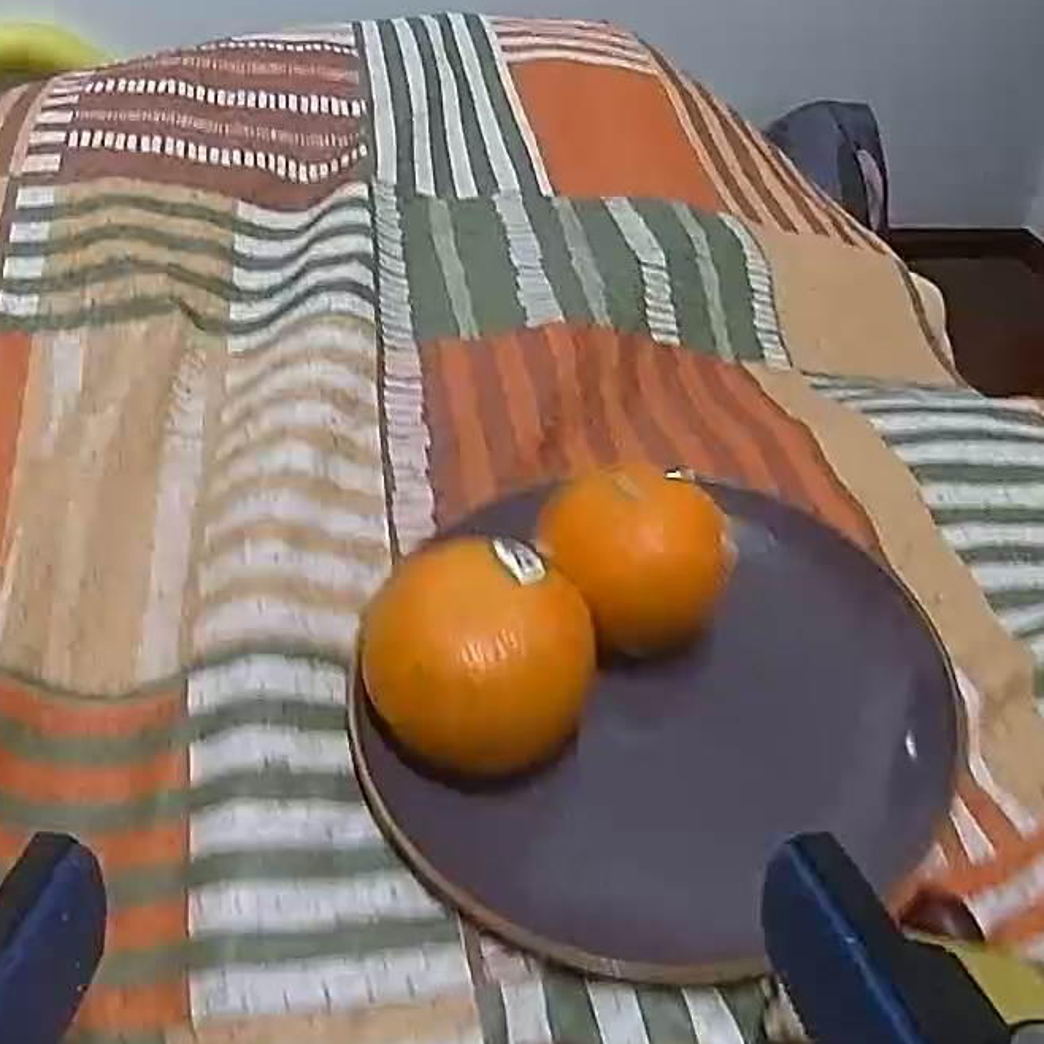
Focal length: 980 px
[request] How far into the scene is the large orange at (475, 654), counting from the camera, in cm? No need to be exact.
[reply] 26 centimetres.
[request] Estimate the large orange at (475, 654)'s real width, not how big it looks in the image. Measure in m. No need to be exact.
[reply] 0.07 metres.
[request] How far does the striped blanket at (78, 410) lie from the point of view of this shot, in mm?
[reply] 376 millimetres.
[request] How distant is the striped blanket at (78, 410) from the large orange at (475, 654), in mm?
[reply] 215 millimetres.
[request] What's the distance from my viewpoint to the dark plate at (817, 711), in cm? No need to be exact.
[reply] 30 centimetres.
